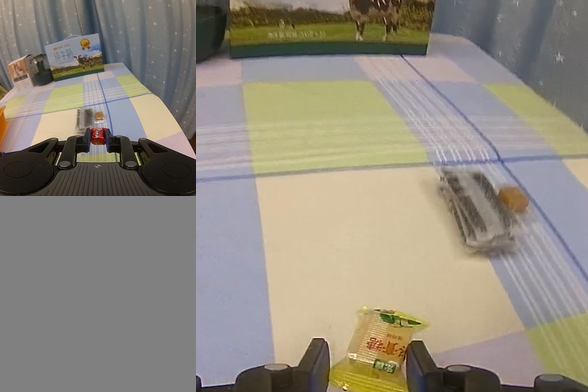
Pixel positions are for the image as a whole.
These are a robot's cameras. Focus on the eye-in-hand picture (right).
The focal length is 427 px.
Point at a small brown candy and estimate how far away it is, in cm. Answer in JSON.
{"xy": [513, 200], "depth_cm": 32.1}
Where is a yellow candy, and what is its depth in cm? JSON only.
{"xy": [379, 356], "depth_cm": 15.0}
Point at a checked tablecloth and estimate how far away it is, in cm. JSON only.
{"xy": [199, 251], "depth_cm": 25.6}
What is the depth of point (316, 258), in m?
0.265
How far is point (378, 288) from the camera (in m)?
0.254
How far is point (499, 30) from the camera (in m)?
0.704
